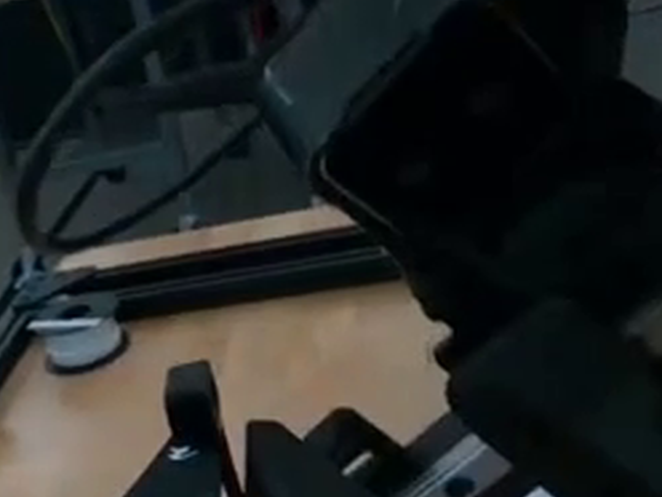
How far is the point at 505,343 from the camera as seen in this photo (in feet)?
0.553

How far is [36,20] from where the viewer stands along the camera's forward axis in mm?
3529

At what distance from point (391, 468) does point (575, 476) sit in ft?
0.149

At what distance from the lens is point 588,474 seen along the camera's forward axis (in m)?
0.162

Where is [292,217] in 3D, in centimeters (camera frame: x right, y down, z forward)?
(-3.8, -2.7, 78.9)

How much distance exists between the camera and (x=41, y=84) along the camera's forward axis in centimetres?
361.9

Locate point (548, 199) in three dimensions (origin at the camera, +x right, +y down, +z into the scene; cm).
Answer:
(4.1, -0.9, 18.4)

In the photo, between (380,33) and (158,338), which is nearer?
(380,33)

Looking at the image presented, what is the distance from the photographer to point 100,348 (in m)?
0.601

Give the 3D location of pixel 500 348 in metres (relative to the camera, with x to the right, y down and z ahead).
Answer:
(0.030, 0.019, 0.168)

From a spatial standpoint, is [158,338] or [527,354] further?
[158,338]

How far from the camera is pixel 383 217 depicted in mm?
180

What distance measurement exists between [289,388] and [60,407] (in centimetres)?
15.7

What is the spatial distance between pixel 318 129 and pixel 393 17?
2.5 centimetres

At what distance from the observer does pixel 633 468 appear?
0.150 meters

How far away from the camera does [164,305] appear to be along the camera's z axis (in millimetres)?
655

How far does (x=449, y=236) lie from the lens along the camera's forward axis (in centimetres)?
18.5

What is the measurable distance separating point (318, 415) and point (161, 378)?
127 mm

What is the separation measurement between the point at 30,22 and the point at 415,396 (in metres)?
3.455

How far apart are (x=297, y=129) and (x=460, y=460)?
7.9cm
